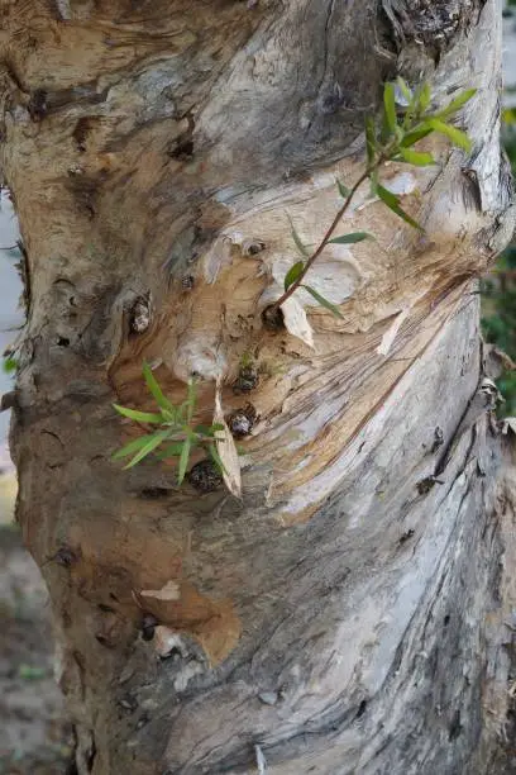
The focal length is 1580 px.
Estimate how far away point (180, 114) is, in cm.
148.9
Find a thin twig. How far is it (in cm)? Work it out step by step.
Location: (333, 227)
Opposite edges: (277, 308), (388, 147)
Size in pixels = sqrt((388 - 277)^2 + (308 - 147)^2) = 196 px
Actual size ≈ 15.1 cm
Depth = focal length * actual size / size in pixels = 1580 * 15.1 / 196 = 121.7 cm
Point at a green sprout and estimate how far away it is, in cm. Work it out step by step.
Location: (381, 151)
Opposite edges: (277, 308), (467, 90)
Size in pixels = sqrt((467 - 277)^2 + (308 - 90)^2) = 289 px
Actual size ≈ 22.5 cm
Depth = focal length * actual size / size in pixels = 1580 * 22.5 / 289 = 123.0 cm
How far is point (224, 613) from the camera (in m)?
1.589
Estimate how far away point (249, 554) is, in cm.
154.9
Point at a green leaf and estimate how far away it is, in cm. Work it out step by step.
Location: (390, 107)
Opposite edges: (387, 84), (392, 133)
Size in pixels = sqrt((392 - 387)^2 + (133 - 84)^2) = 49 px
Actual size ≈ 3.8 cm
Depth = focal length * actual size / size in pixels = 1580 * 3.8 / 49 = 122.5 cm
